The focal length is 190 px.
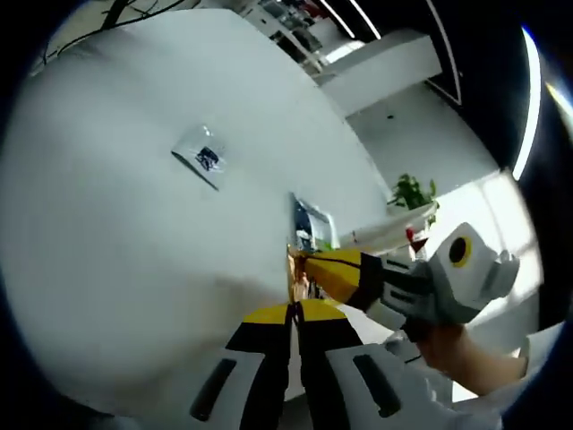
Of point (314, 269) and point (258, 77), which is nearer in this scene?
point (314, 269)

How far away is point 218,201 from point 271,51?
2.368ft

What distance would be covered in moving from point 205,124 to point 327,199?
261 millimetres

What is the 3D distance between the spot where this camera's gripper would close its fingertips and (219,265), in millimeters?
64

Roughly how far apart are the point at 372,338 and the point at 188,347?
0.384 m

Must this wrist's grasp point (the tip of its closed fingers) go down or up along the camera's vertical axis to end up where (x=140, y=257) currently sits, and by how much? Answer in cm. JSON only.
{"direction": "up", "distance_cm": 2.0}

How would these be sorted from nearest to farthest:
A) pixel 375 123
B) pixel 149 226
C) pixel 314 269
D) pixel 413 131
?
pixel 149 226
pixel 314 269
pixel 413 131
pixel 375 123

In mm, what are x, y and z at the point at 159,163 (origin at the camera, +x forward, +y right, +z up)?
(134, -115, 44)

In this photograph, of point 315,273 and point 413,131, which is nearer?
point 315,273

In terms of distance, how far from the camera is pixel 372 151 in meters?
2.869

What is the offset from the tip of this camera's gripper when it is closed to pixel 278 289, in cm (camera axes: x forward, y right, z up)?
(6.6, -1.0, -3.0)

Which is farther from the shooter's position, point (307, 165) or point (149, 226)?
point (307, 165)

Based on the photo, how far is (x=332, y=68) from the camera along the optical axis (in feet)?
7.442

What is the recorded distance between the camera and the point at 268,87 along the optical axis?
363mm

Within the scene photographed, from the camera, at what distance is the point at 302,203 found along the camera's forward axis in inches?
11.16

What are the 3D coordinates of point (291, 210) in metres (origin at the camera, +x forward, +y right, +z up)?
(0.261, 0.001, 0.004)

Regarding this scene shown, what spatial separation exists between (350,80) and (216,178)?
2.938m

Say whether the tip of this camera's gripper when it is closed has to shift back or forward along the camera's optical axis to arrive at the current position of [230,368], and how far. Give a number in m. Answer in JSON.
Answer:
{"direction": "back", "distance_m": 0.076}

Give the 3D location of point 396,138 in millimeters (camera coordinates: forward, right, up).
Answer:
(2624, 1756, 1252)

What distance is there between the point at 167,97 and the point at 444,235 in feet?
9.105

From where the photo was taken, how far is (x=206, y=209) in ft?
0.525

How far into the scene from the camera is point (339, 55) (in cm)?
341.7

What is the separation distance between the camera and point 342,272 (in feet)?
0.459

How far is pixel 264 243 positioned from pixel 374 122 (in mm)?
3601

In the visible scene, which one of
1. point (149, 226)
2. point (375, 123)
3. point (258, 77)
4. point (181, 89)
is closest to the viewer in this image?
point (149, 226)

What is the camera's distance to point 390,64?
183.2 cm

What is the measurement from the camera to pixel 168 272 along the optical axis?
114mm
